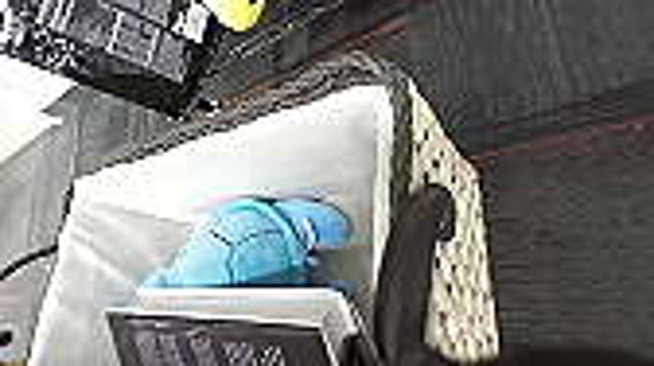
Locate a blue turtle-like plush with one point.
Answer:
(254, 247)

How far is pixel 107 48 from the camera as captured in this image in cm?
51.8

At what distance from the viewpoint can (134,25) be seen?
52.7 cm

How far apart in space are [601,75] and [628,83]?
0.031 metres

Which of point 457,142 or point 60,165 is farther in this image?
point 60,165

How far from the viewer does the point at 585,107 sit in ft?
1.487

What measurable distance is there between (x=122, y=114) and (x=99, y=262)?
1071 millimetres

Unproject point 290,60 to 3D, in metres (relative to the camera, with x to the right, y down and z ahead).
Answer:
(-0.065, -0.294, 0.795)

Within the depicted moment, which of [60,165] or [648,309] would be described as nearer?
[648,309]

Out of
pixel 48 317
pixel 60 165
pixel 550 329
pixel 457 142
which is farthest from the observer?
pixel 60 165

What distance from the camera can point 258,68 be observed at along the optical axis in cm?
85.5

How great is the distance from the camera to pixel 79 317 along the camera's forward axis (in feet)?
1.175

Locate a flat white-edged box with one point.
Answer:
[243, 317]

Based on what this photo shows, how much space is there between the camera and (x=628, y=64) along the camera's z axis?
43.3 centimetres

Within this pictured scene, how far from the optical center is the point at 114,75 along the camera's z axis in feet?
1.796

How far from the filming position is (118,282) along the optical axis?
1.266 feet

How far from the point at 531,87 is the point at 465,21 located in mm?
165

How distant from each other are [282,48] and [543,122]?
1.893 ft

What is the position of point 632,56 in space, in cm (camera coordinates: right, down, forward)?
(40.4, -16.6, 43.2)
